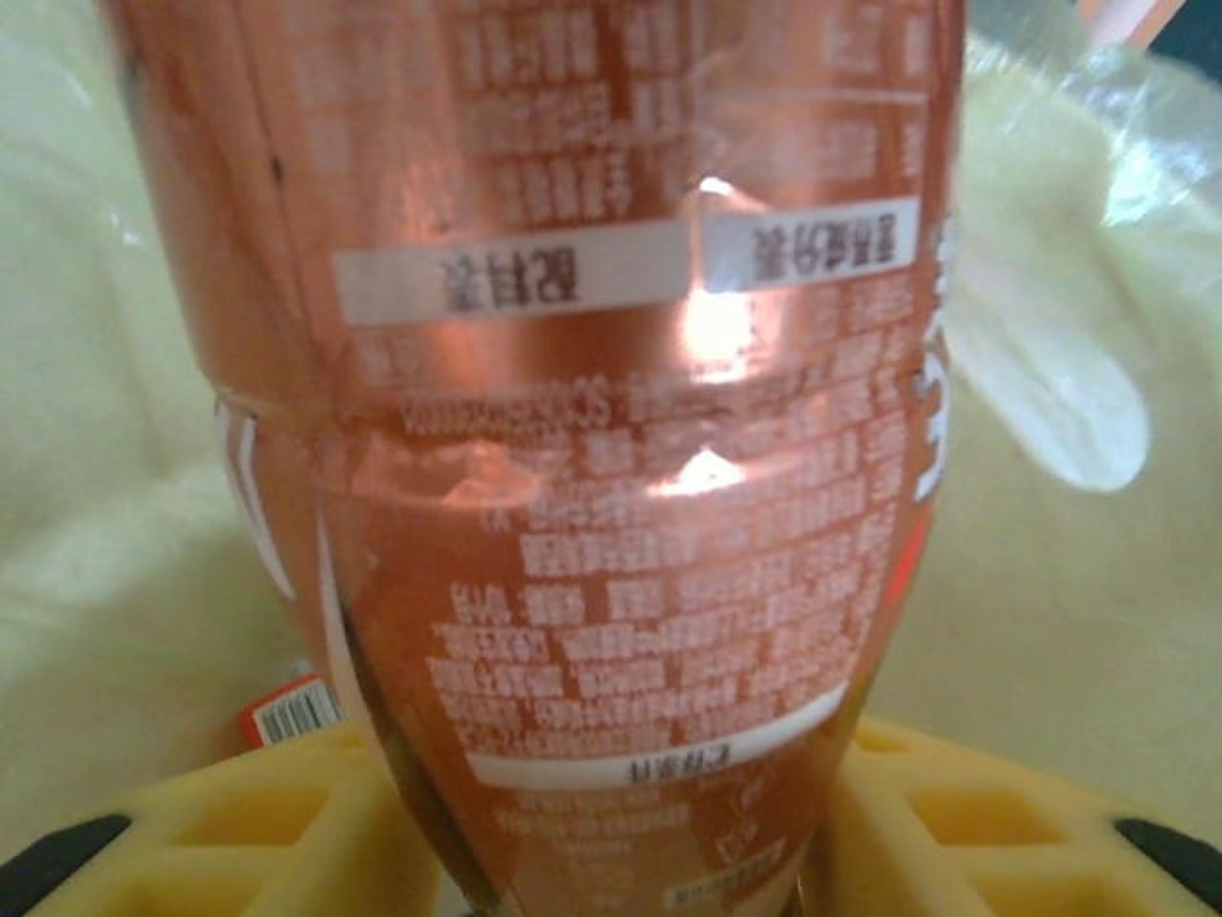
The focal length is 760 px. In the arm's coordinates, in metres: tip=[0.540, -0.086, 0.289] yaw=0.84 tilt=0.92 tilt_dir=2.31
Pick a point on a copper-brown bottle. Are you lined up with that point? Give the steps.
Copper-brown bottle: pixel (631, 478)
Going straight down, the gripper lands at: (618, 737)
Gap right in the image ≈ -0.007 m
Gap up in the image ≈ 0.010 m
Image right, in the arm's axes = (cos(yaw), sin(yaw)) = (cos(0.84), sin(0.84)) = (0.667, 0.745)
Image up, in the arm's axes = (-sin(yaw), cos(yaw)) = (-0.745, 0.667)
Move = gap right * image right + gap up * image up = -0.007 * (0.667, 0.745) + 0.010 * (-0.745, 0.667) = (-0.012, 0.001) m
Target = tip + move = (0.540, -0.086) + (-0.012, 0.001) = (0.528, -0.085) m
Length of the move = sqrt((-0.012)^2 + 0.001^2) = 0.012 m
Lined up (within 0.02 m)? 0.012 < 0.02, so yes
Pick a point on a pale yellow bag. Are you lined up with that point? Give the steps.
Pale yellow bag: pixel (115, 554)
Going straight down, the gripper lands at: (618, 737)
Gap right in the image ≈ -0.122 m
Gap up in the image ≈ 0.055 m
Image right, in the arm's axes = (cos(yaw), sin(yaw)) = (cos(0.84), sin(0.84)) = (0.667, 0.745)
Image up, in the arm's axes = (-sin(yaw), cos(yaw)) = (-0.745, 0.667)
Move = gap right * image right + gap up * image up = -0.122 * (0.667, 0.745) + 0.055 * (-0.745, 0.667) = (-0.122, -0.054) m
Target = tip + move = (0.540, -0.086) + (-0.122, -0.054) = (0.418, -0.140) m
Length of the move = sqrt((-0.122)^2 + (-0.054)^2) = 0.133 m
Lined up (within 0.02 m)? 0.133 >= 0.02, so no
